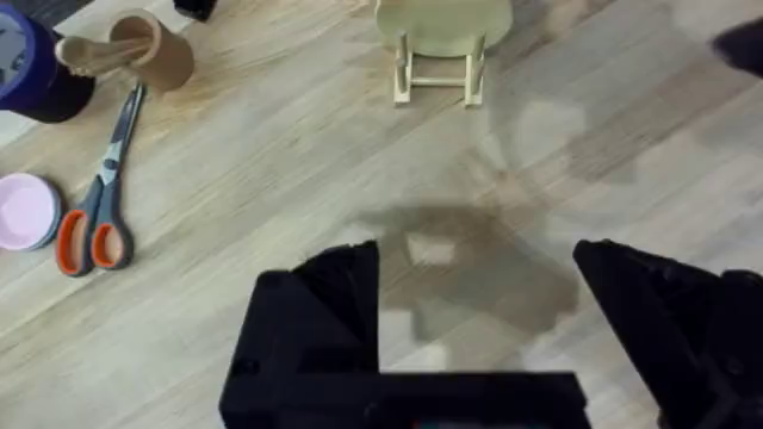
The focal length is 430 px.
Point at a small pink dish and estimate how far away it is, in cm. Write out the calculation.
Position in the image: (25, 209)
Edges: (32, 174), (32, 249)
Size in the image = 249 − 174 = 75 px
Physical size ≈ 7.7 cm
Distance from the camera = focal length × physical size ÷ size in the image = 430 × 7.7 ÷ 75 = 44.1 cm
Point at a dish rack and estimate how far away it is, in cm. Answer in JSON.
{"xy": [441, 60], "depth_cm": 43.1}
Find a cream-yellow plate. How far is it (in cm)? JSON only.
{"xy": [444, 22], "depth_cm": 39.8}
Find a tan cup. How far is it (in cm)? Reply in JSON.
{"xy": [142, 50], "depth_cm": 40.8}
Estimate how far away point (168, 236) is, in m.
0.44
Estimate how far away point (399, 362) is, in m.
0.41
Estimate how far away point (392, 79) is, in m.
0.43
